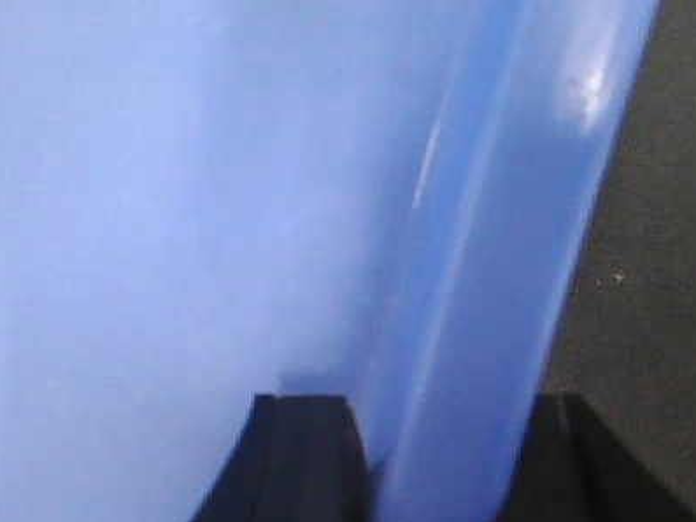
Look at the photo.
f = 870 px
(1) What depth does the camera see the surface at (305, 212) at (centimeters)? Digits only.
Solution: 13.6
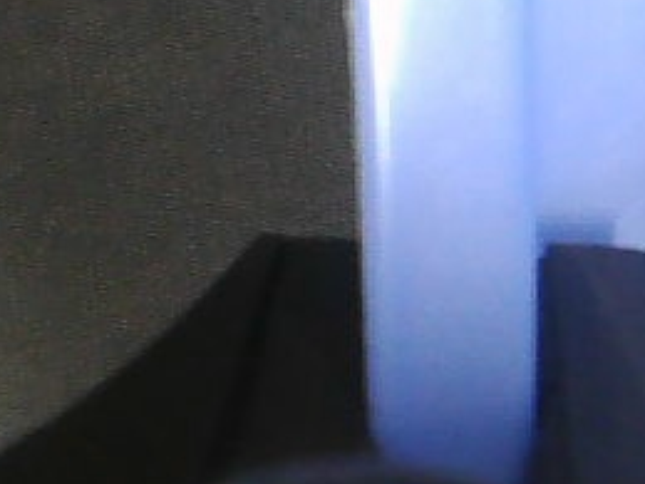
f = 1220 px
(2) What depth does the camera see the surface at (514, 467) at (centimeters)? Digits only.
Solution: 9.3
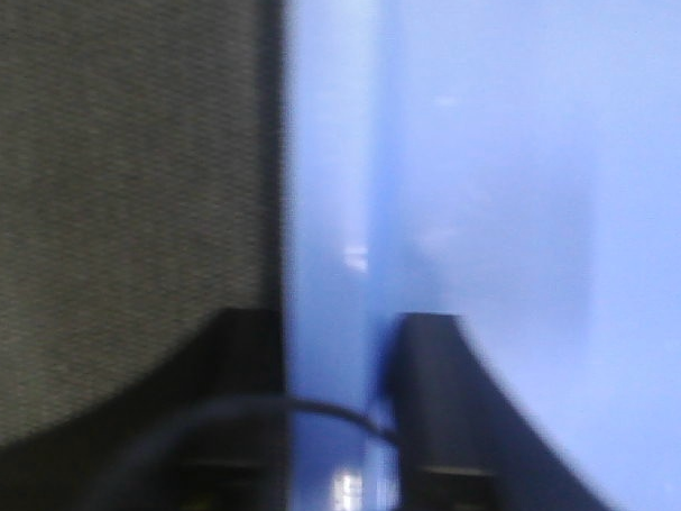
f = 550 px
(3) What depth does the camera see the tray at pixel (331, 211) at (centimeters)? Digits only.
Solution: 9.9
